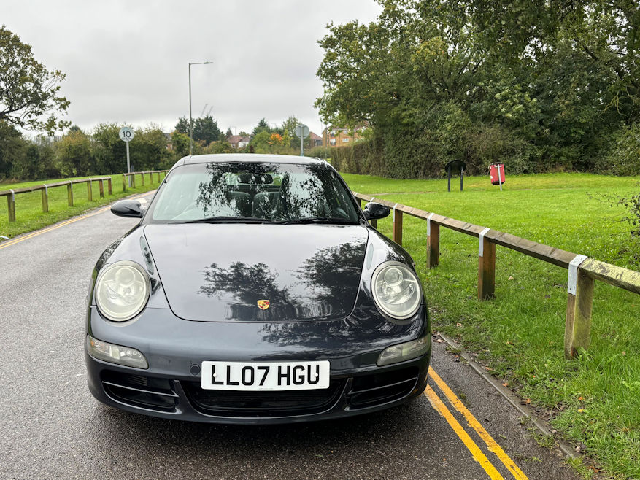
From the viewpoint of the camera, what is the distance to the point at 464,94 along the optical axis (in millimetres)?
31472

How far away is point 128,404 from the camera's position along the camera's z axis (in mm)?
2562

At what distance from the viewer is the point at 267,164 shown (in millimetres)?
4359

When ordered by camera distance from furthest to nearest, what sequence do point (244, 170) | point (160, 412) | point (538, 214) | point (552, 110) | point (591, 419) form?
point (552, 110)
point (538, 214)
point (244, 170)
point (591, 419)
point (160, 412)

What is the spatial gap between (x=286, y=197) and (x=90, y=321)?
68.8 inches

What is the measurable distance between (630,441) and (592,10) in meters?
6.62

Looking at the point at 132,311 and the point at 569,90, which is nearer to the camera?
the point at 132,311

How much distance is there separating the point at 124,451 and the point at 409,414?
1.53m

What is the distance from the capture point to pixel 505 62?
23.5 feet

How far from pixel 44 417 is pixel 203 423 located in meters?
0.98

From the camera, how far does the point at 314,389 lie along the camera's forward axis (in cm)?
249

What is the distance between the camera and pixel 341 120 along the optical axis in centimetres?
3364

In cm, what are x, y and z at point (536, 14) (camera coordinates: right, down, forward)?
(231, -241, 594)

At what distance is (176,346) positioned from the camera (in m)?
2.44

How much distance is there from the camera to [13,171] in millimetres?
43650

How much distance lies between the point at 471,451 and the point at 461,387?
0.82 meters

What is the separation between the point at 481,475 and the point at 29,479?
6.64ft

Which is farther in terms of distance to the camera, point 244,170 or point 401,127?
point 401,127

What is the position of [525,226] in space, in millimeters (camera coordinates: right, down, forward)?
(3768, -249, 10236)

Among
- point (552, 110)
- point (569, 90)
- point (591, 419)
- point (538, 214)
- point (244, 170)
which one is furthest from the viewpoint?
point (552, 110)

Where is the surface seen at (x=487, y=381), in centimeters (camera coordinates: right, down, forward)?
(110, 93, 365)

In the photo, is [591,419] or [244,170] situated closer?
[591,419]

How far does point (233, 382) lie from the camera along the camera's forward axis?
7.92 feet
